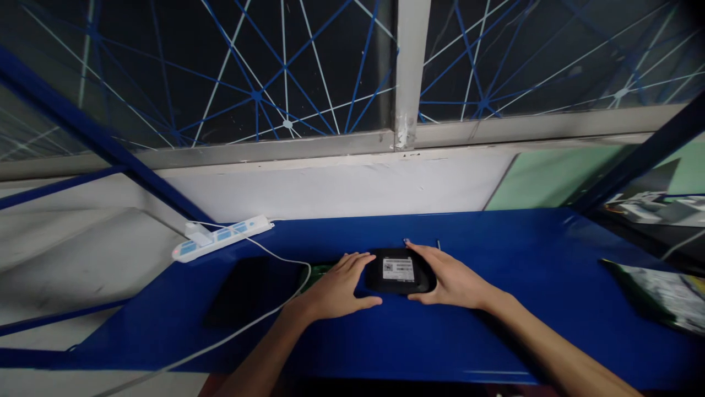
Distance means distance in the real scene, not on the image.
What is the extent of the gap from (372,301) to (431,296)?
0.323ft

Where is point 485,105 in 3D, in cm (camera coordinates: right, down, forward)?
(31.1, -29.9, 42.9)

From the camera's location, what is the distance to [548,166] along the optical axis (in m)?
0.423

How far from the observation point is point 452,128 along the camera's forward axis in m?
0.452

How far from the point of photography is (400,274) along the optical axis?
0.329 metres

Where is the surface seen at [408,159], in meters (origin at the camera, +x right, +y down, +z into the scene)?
(0.117, -0.116, 0.413)

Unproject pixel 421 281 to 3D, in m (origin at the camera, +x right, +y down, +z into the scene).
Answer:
(0.112, 0.204, 0.313)

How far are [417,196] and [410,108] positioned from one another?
29.2 centimetres

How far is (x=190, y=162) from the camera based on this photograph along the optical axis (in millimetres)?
513

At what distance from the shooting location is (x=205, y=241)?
1.572ft

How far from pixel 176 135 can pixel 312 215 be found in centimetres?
46.0

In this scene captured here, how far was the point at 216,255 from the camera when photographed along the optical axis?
0.473 m

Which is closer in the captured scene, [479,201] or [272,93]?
[272,93]

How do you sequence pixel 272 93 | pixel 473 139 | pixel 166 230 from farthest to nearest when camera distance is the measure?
1. pixel 166 230
2. pixel 473 139
3. pixel 272 93

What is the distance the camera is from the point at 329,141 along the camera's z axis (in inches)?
17.65

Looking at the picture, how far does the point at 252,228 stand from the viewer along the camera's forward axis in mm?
524

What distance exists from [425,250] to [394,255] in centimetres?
7.0

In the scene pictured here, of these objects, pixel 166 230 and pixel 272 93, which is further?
pixel 166 230

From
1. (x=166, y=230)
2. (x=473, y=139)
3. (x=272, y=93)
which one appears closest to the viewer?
(x=272, y=93)

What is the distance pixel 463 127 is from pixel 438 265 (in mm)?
454

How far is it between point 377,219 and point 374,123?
0.380 metres

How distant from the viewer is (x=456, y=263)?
303 millimetres
